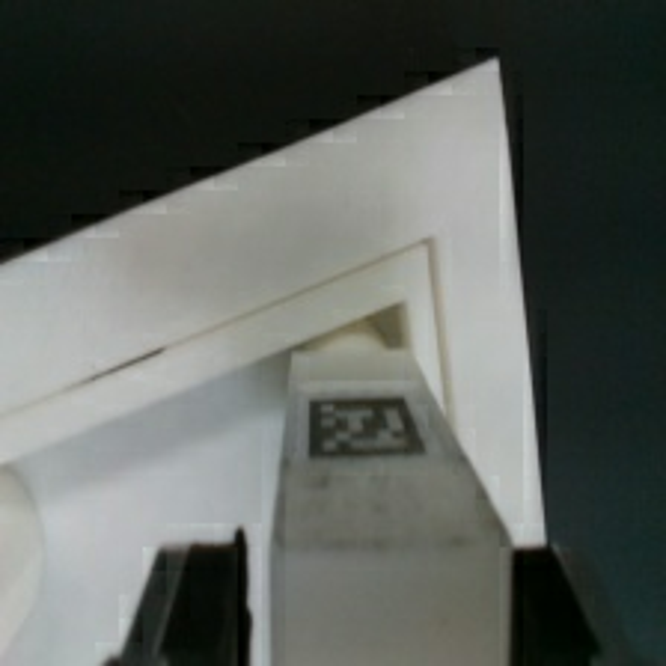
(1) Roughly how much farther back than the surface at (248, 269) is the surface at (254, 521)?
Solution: 0.035 m.
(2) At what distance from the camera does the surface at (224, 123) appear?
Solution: 0.139 m.
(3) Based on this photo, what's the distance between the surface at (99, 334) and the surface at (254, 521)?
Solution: 0.058 m.
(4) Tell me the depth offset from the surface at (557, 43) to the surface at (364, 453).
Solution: -0.064 m.
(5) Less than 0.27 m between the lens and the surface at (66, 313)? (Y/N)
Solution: Y.
